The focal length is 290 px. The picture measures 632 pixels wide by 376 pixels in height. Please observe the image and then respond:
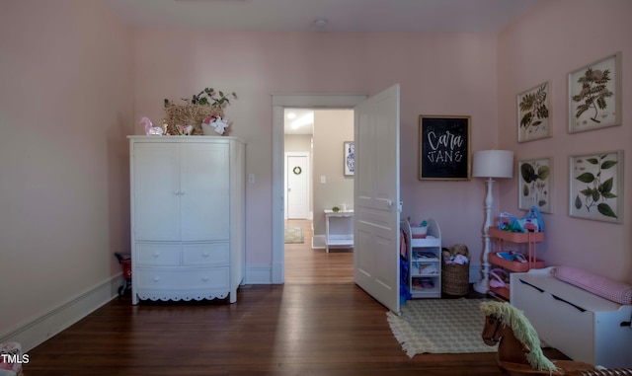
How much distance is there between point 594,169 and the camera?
6.95 feet

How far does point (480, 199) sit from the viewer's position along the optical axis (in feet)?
10.9

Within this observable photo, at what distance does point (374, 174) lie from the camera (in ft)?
9.45

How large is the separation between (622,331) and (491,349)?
709mm

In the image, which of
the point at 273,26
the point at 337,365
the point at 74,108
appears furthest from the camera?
the point at 273,26

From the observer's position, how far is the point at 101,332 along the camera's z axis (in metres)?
2.24

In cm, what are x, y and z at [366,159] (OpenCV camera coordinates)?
(52, -30, 302)

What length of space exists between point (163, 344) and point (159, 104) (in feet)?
7.96

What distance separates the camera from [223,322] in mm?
2404

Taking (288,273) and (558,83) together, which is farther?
(288,273)

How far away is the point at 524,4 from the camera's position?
274 centimetres

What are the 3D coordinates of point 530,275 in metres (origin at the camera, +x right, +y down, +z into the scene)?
(1.68, 0.69, 2.29)

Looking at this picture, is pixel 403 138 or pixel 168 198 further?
pixel 403 138

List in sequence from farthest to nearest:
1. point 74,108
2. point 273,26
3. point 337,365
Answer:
point 273,26, point 74,108, point 337,365

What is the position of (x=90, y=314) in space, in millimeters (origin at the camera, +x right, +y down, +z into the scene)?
(-1949, 1092, 2525)

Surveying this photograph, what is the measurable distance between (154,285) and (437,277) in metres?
2.74

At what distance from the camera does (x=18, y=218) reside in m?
1.94

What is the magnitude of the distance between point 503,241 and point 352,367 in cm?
223

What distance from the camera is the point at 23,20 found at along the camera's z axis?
196 cm

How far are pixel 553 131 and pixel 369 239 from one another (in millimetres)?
1860

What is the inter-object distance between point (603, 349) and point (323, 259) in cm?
308

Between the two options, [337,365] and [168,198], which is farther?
[168,198]

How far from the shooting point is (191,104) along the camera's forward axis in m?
3.14
